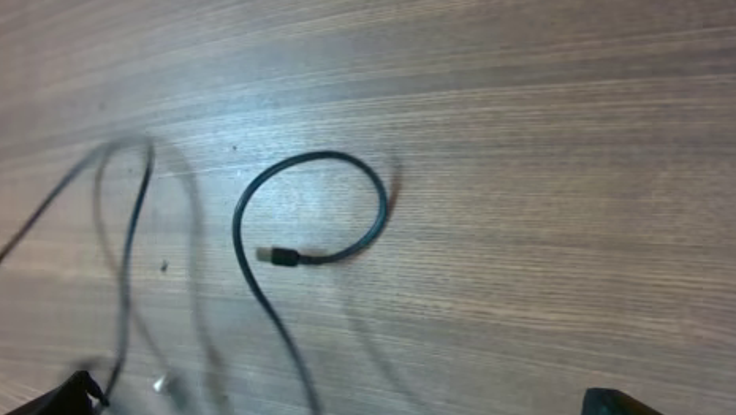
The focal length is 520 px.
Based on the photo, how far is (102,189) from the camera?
48.5 cm

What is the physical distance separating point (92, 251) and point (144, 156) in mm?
113

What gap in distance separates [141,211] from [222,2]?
0.198m

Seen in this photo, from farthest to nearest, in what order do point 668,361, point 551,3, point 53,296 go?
point 53,296, point 551,3, point 668,361

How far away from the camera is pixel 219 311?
42.2 centimetres

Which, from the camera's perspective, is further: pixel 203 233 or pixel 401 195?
pixel 203 233

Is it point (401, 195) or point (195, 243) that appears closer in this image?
point (401, 195)

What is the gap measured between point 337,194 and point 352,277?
0.063 metres

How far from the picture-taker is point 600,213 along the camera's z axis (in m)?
0.310

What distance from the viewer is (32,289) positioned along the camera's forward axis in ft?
1.723

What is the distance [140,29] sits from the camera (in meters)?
0.472

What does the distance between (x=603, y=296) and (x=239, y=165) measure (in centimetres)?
28.3

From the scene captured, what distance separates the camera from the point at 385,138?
0.367m

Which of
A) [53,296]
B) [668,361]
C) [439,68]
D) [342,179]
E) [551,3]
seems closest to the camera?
[668,361]

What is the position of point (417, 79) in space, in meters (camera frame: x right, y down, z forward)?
(0.033, -0.088, 0.360)

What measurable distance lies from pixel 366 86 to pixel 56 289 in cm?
38.7

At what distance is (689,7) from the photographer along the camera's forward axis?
29.6 centimetres

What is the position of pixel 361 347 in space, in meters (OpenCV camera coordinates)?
(-0.005, 0.101, 0.368)

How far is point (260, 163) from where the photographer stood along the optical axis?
410 millimetres

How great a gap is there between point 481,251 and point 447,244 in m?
0.023

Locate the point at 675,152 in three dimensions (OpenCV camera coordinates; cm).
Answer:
(17.2, -3.0, 29.6)

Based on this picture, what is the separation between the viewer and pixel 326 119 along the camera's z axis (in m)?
0.387

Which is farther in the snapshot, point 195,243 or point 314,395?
point 195,243
